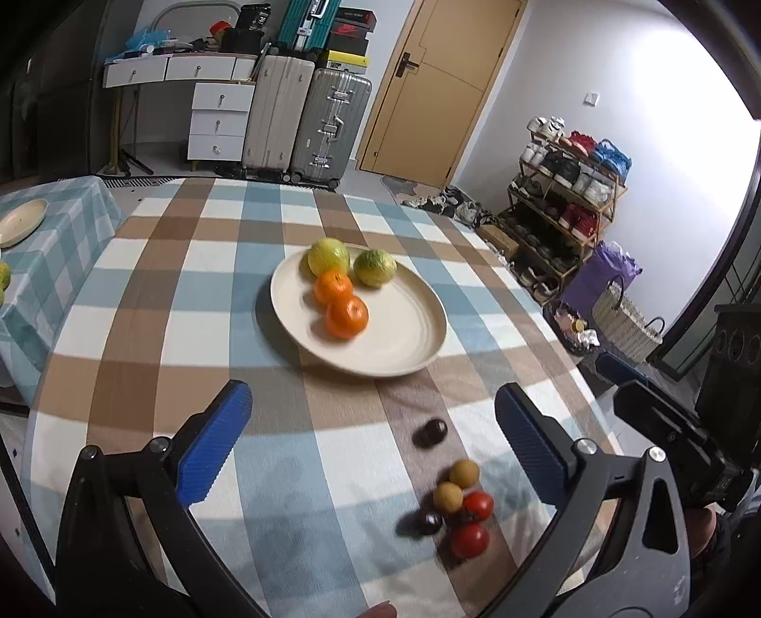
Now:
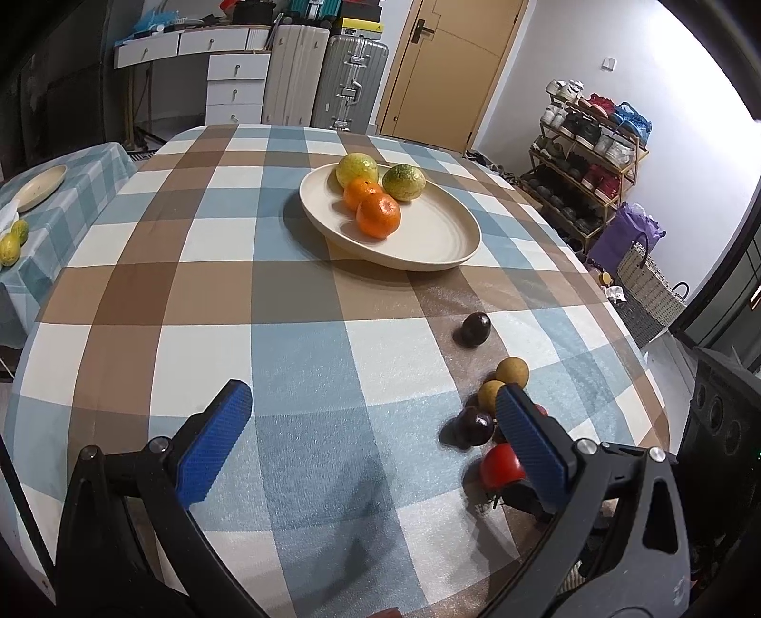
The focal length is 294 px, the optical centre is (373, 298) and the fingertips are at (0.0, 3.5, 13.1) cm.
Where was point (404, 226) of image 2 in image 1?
[372, 323]
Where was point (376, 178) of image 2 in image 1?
[347, 267]
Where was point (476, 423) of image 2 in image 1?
[426, 521]
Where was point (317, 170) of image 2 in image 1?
[288, 257]
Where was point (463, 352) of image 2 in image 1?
[421, 452]
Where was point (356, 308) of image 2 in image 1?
[325, 417]
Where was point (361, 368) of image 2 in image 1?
[329, 475]
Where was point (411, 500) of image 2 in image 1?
[372, 578]
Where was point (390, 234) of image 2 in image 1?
[358, 335]
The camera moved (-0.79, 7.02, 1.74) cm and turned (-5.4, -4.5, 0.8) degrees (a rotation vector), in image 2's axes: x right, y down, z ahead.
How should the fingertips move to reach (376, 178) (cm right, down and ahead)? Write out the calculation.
Match in image 1: (347, 267)
Lens distortion: too large to triangulate
Estimated depth ≈ 32.0 cm
Right of the camera ≈ 0.4 cm
Down from the camera ≈ -13.9 cm
From the fingertips = (right, down, depth) − fingertips = (0.4, -13.9, 32.0) − (0.0, 3.5, 13.1) = (0.4, -17.4, 18.9) cm
Would closing now pinch that exact spot? no
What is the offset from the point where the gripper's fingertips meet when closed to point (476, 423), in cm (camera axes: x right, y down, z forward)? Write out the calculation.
Match in image 1: (426, 521)
Lens distortion: too large to triangulate
Estimated depth ≈ 15.5 cm
Right of the camera ≈ 6.1 cm
Down from the camera ≈ 7.4 cm
From the fingertips = (right, down, depth) − fingertips = (6.1, 7.4, 15.5) − (0.0, 3.5, 13.1) = (6.1, 3.9, 2.4) cm
Would closing now pinch that exact spot? no
